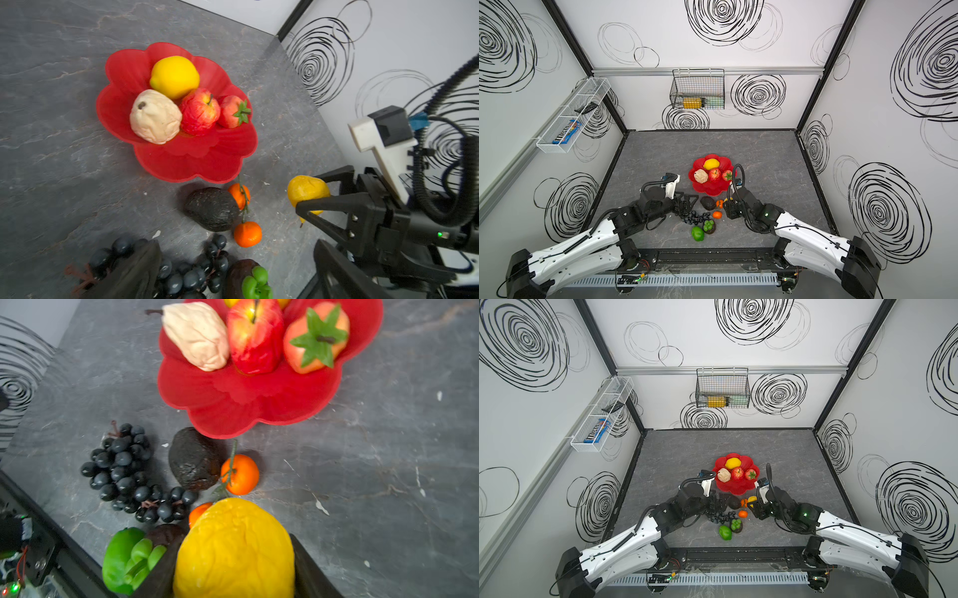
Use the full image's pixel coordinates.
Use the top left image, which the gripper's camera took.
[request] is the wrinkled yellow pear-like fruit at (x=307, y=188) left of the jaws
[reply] no
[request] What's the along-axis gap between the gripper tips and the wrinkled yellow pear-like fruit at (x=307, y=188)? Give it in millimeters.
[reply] 113 mm
